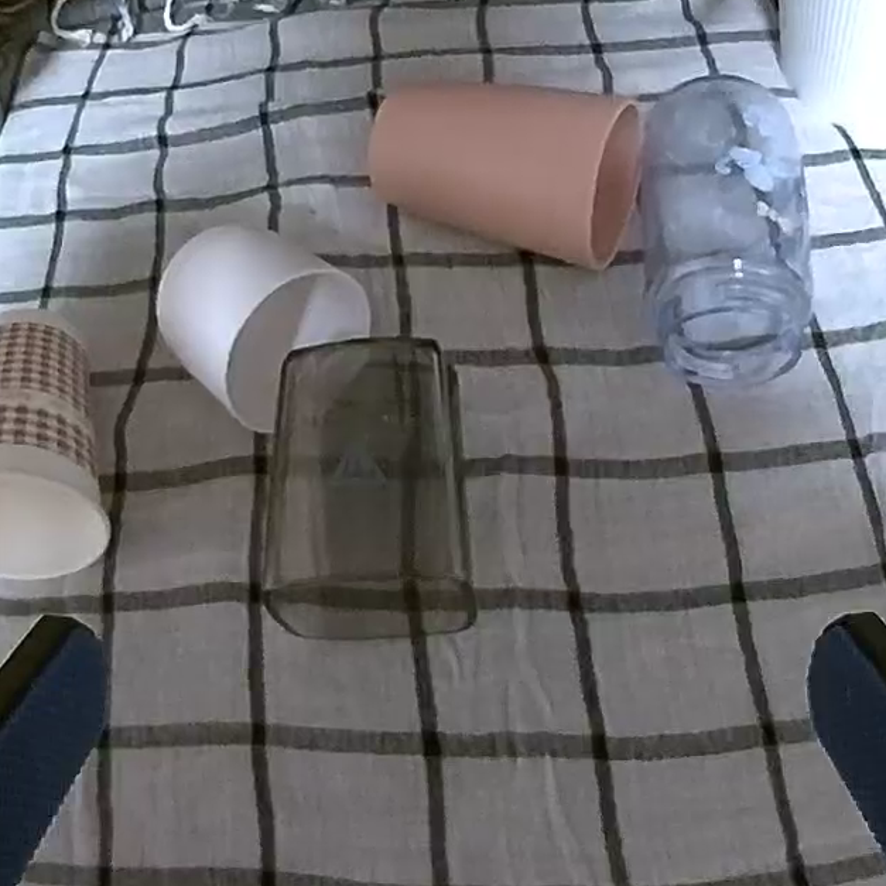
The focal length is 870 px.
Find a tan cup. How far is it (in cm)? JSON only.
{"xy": [533, 170], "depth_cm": 33.5}
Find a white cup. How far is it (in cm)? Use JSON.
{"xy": [243, 298], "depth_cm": 29.7}
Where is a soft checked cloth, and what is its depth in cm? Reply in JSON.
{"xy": [541, 885], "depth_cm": 24.5}
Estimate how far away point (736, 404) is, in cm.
33.6
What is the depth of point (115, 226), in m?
0.419
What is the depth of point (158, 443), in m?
0.346
